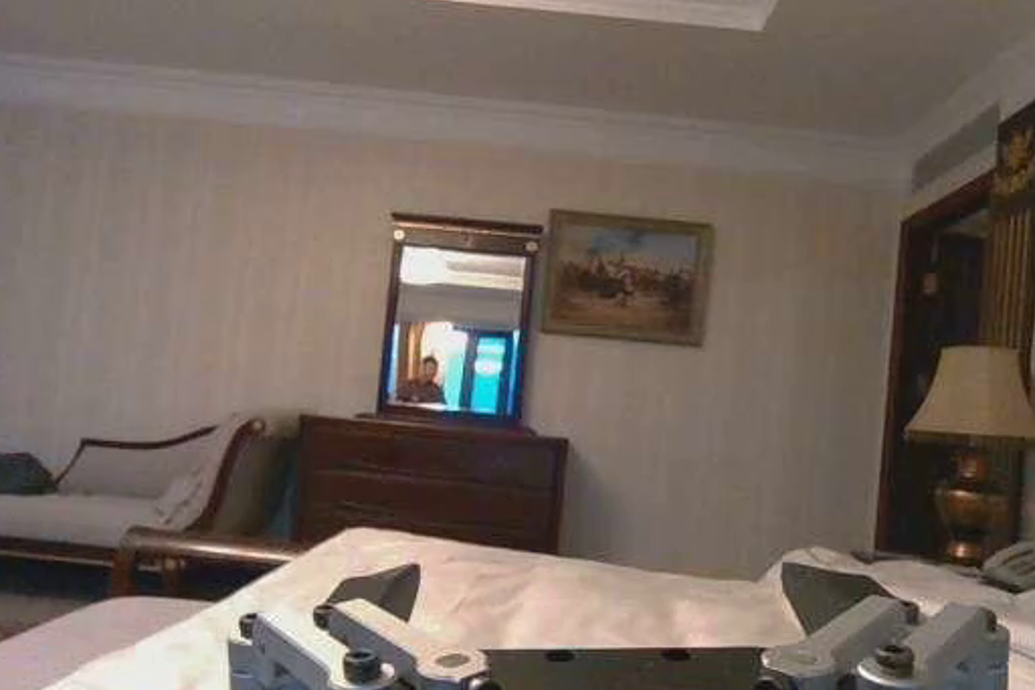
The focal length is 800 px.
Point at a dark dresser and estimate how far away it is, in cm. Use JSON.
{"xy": [486, 486], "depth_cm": 336.3}
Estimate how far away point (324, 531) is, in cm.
335.7
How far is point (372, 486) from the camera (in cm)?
336.2
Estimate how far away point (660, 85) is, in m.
3.54
